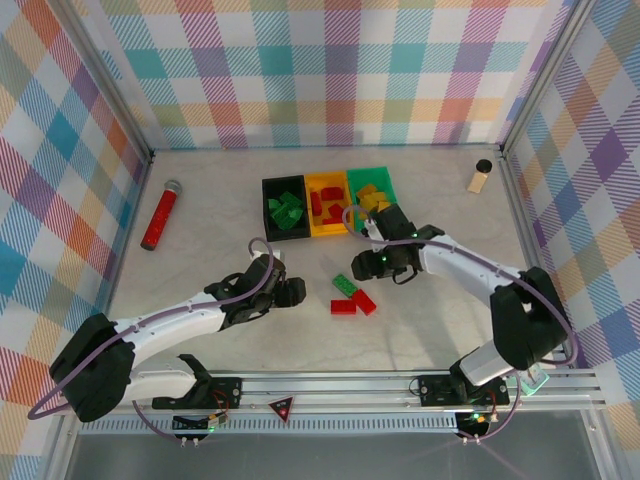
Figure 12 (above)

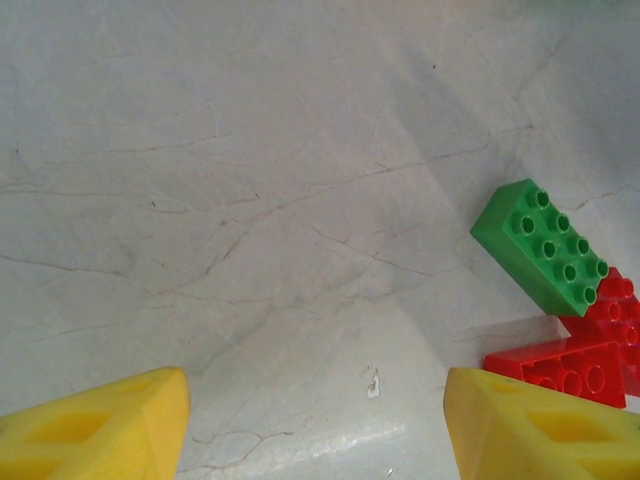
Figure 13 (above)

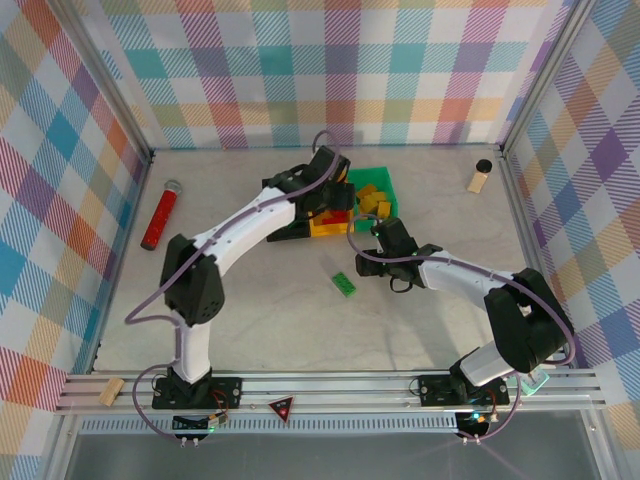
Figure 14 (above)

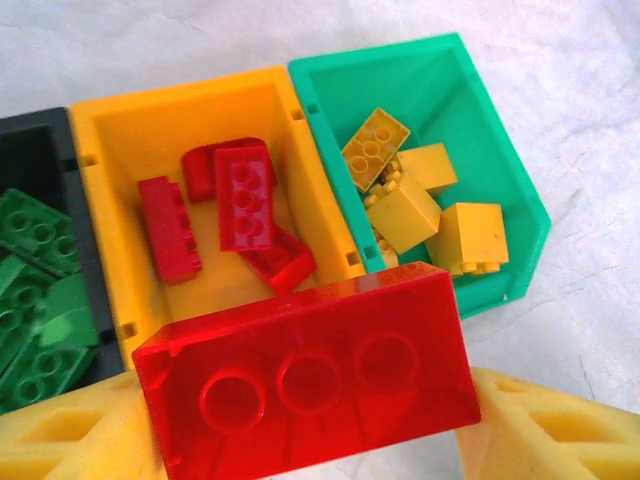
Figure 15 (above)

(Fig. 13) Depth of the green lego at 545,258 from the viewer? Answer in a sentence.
The range from the camera to the green lego at 545,258 is 6.8 in.
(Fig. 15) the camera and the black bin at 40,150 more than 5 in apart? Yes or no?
yes
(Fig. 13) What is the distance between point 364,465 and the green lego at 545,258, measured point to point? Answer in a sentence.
The distance from point 364,465 to the green lego at 545,258 is 4.6 in.
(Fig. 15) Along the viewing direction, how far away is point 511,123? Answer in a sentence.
The z-distance from the camera to point 511,123 is 13.5 in.
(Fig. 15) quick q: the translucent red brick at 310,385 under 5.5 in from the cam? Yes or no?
yes
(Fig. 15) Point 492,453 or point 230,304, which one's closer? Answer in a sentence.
When point 230,304 and point 492,453 are compared by distance to the camera, the closer is point 492,453.
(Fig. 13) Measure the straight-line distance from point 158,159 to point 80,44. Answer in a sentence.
Measured point to point, point 158,159 and point 80,44 are 1.8 in apart.
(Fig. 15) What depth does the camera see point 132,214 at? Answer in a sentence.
Looking through the camera, point 132,214 is about 9.1 in away.
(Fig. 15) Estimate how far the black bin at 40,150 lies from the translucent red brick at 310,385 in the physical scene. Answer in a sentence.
The real-world distance between the translucent red brick at 310,385 and the black bin at 40,150 is approximately 8.6 in.
